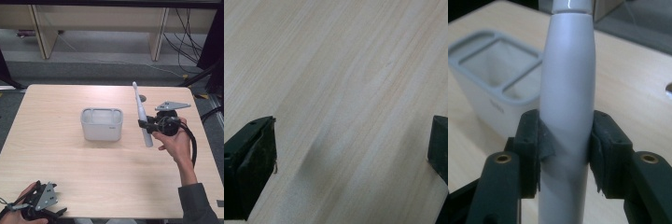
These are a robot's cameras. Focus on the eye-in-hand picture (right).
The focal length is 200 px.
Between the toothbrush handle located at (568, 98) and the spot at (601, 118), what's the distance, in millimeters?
21 millimeters
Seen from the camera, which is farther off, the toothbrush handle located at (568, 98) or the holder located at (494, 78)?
the holder
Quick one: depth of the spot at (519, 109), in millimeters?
180 millimeters
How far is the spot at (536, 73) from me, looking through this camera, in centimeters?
20.0 centimeters
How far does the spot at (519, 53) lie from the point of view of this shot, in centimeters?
25.0 centimeters
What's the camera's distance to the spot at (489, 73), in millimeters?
301 millimeters
